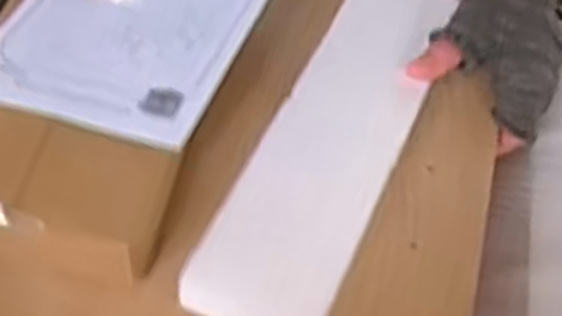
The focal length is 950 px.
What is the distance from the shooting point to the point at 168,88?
550 millimetres

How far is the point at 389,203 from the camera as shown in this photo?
564 mm

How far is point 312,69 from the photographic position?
597 millimetres

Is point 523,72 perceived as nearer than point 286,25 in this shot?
Yes

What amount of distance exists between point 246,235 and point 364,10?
0.189 m

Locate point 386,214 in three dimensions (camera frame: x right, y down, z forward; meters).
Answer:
(0.062, 0.034, 0.557)

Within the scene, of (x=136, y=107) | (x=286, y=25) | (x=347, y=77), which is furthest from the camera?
(x=286, y=25)

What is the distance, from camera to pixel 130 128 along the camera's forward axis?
0.526 m

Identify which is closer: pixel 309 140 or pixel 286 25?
pixel 309 140

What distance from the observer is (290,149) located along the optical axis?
0.564 meters

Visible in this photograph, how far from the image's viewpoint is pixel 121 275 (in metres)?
0.500

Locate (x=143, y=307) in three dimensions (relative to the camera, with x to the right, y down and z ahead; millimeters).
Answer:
(-72, 79, 495)

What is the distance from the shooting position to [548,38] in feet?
2.026

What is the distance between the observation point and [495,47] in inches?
24.21

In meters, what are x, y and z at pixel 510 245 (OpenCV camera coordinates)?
(0.148, 0.056, 0.608)

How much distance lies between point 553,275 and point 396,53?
0.565 feet

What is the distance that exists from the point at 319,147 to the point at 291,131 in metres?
0.019

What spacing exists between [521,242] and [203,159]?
0.212 m

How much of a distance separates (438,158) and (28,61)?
0.845 ft

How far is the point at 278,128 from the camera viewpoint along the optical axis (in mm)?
570

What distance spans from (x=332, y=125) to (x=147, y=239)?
0.452ft

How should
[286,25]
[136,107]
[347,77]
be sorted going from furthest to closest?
[286,25]
[347,77]
[136,107]

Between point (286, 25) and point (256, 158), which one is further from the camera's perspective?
point (286, 25)
